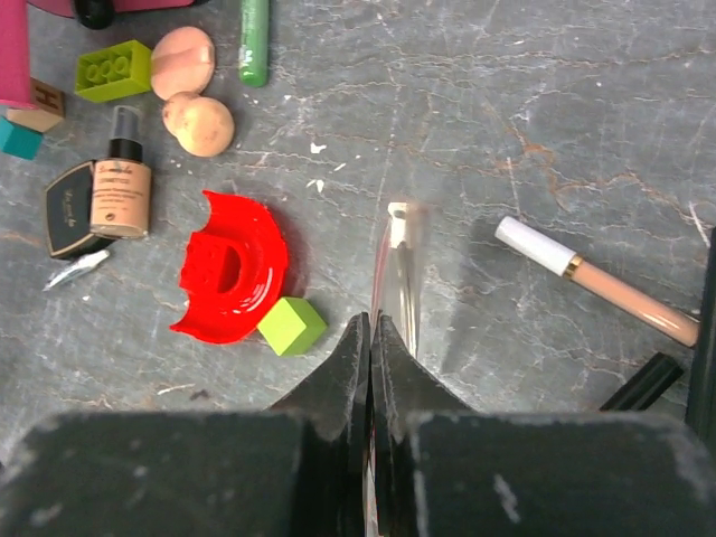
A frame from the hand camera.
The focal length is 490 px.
Work out how far point [110, 301] is from the camera's viewpoint. Round it.
That's 0.38 meters.
How far is point [529, 278] from me, looking through this camera? Round it.
Approximately 0.25 meters.
In this picture, how far from the camera is point [465, 140]? Round it.
About 0.27 meters.
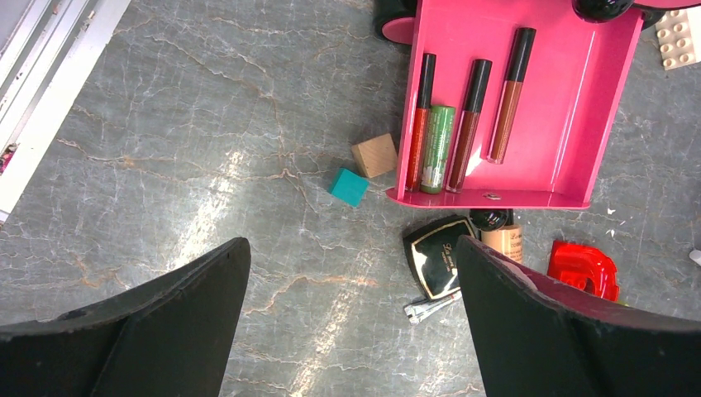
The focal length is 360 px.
Work out how far point [679, 157] is from the camera's viewpoint. Round it.
That's 0.41 meters.
How far is point [619, 273] from me, looking through this camera? Round it.
Approximately 0.40 meters.
In this picture, how far from the camera is point [226, 214]? Round it.
About 0.30 meters.
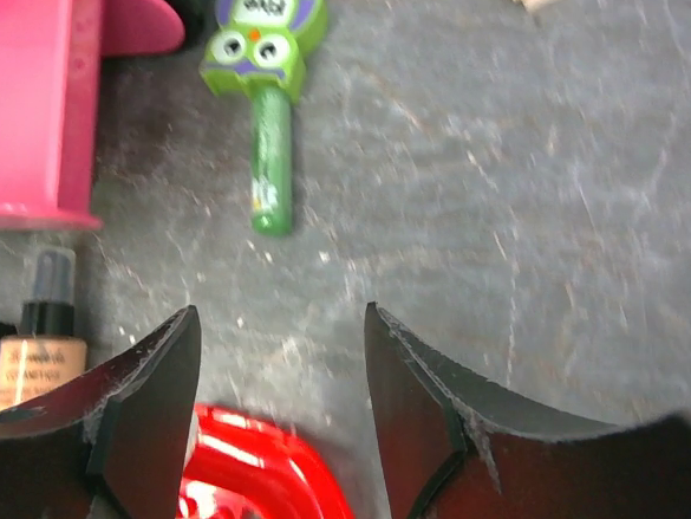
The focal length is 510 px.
Work out how far point [228, 361] is from the camera's viewpoint. Round it.
That's 0.23 meters.
How far is point [364, 38] from me, looking through this camera? Round it.
Approximately 0.26 meters.
In this picture, how far from the camera is point [452, 220]? Round it.
About 0.23 meters.
